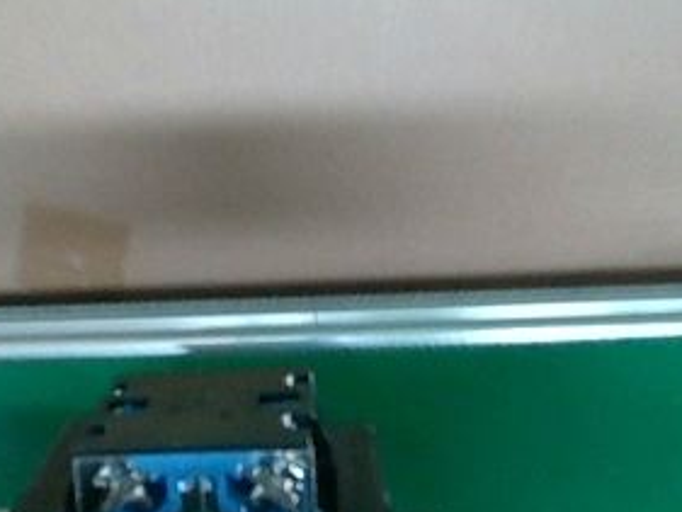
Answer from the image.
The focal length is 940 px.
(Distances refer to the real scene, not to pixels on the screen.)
The spot at [268, 171] lies at a distance from the spot at [57, 328] of about 0.076m.
The distance separating the spot at [219, 484] and the spot at [627, 15] is roughly 0.165m.
Between the spot at [219, 484] and the spot at [195, 173], the one that comes first in depth is the spot at [219, 484].
The camera's distance to the spot at [530, 129] comes out to 0.242m.
Measured in 3D, the distance from the spot at [530, 129] to the spot at [292, 185] is 0.063m.
